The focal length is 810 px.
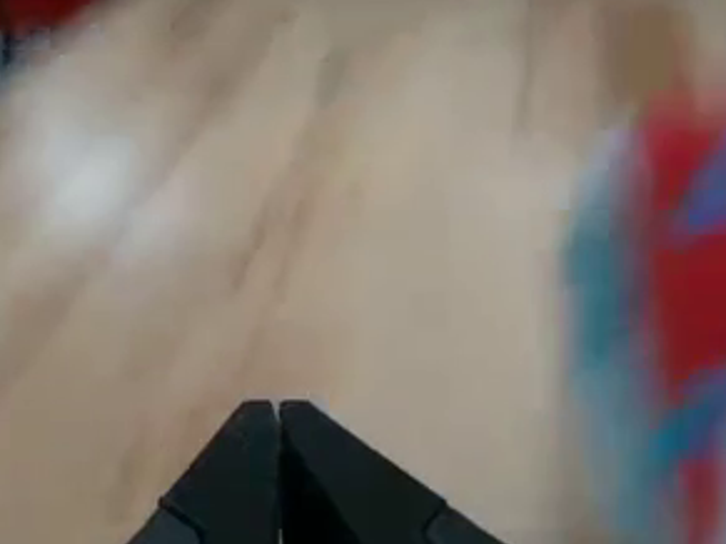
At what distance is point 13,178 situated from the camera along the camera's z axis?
1.108ft

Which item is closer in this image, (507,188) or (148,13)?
(507,188)

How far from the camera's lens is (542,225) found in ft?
0.957

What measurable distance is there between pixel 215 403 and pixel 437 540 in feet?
0.524

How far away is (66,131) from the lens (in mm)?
374

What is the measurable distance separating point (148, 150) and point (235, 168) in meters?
0.046

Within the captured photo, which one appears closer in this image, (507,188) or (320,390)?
(320,390)

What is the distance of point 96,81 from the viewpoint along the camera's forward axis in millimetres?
426

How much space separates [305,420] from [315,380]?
0.133 metres

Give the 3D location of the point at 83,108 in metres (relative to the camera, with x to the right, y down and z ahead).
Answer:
(-0.141, -0.083, 0.395)

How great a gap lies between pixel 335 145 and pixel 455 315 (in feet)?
0.410

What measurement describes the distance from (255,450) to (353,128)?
28.9 centimetres

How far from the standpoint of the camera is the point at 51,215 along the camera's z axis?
31.1 cm

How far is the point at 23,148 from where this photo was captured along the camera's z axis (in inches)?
14.21

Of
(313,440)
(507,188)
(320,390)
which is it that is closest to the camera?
(313,440)

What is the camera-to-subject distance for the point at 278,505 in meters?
0.076

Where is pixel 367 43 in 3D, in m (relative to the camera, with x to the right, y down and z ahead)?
(0.001, -0.122, 0.448)

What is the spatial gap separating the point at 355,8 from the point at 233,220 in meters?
0.242

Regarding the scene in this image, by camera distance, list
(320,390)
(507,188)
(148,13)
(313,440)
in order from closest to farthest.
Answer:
(313,440) < (320,390) < (507,188) < (148,13)

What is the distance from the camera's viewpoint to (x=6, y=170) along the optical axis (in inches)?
13.49

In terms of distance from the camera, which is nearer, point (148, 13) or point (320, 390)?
point (320, 390)

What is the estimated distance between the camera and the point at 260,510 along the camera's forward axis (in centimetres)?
7.1

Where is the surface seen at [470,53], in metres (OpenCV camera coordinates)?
(0.051, -0.109, 0.426)
